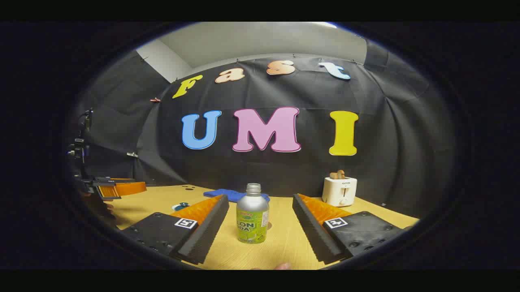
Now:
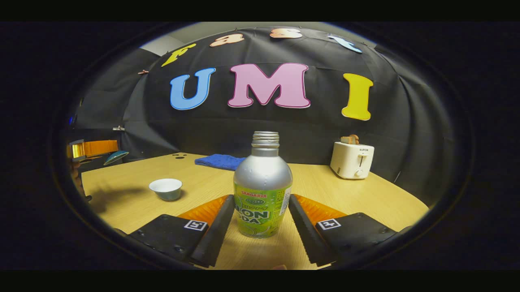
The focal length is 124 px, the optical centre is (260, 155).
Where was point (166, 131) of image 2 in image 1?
[177, 163]
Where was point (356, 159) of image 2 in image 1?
[339, 191]
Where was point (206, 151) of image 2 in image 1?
[212, 185]
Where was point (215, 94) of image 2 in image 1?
[222, 137]
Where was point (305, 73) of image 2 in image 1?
[296, 117]
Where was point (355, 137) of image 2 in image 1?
[341, 172]
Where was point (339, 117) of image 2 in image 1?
[327, 156]
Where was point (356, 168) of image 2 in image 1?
[340, 198]
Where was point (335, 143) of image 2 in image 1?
[325, 179]
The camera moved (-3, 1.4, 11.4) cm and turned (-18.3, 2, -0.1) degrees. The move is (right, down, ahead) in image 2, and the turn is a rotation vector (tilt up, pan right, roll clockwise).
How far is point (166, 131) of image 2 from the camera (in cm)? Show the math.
Match in image 1: (177, 163)
Lens distortion: too large to triangulate
Depth ≈ 58.9 cm
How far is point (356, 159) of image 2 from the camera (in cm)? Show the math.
Match in image 1: (339, 191)
Lens distortion: too large to triangulate
Depth ≈ 35.0 cm
